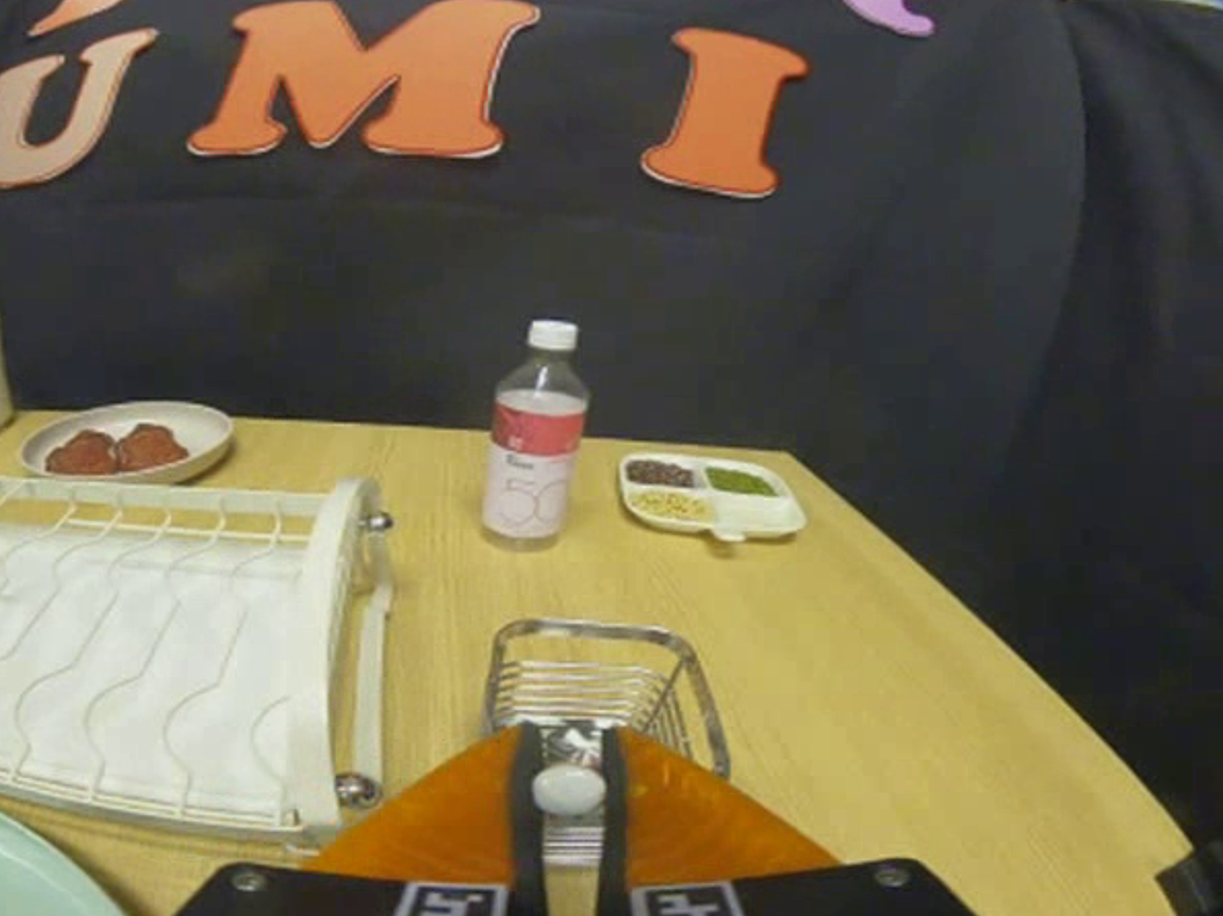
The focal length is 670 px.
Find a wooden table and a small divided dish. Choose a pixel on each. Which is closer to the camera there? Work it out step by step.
Wooden table: pixel (904, 707), depth ≈ 33.7 cm
Small divided dish: pixel (713, 492), depth ≈ 55.9 cm
Depths: 33.7 < 55.9
Closer to the camera: wooden table
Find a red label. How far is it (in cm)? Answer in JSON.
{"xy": [534, 439], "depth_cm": 42.4}
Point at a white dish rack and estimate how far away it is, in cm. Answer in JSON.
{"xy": [60, 645], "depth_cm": 29.7}
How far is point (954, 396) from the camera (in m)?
0.760
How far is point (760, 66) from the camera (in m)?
0.577
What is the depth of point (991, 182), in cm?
61.8
